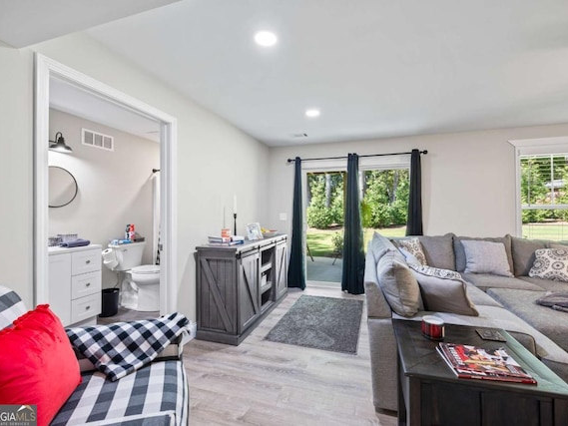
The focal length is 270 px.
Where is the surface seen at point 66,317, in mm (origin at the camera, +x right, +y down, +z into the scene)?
(-2112, 1020, 2695)

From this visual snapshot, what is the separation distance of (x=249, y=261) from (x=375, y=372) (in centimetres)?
164

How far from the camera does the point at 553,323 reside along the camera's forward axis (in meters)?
1.87

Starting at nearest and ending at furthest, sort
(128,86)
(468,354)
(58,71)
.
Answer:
1. (468,354)
2. (58,71)
3. (128,86)

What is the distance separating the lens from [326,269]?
484cm

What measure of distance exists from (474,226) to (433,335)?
3195 millimetres

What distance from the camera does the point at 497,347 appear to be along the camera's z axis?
1.26 metres

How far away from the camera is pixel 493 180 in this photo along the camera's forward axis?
3737mm

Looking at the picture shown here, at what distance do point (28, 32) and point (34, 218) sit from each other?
3.06 ft

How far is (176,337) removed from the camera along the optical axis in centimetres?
146

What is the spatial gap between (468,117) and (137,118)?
405 centimetres

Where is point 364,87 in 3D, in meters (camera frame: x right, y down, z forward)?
(0.77, -1.19, 2.52)

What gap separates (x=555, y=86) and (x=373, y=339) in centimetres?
286

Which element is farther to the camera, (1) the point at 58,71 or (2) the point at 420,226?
(2) the point at 420,226

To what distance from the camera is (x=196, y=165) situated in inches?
112

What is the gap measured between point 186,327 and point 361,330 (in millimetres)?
2055

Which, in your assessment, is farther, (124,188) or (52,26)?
(124,188)

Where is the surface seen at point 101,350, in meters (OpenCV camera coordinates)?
(-0.87, 0.66, 1.31)

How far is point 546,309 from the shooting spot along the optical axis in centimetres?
206

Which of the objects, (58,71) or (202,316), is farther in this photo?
(202,316)

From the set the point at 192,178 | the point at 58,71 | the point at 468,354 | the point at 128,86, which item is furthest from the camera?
the point at 192,178

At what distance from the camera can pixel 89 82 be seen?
1830 mm

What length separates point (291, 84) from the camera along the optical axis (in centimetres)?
249
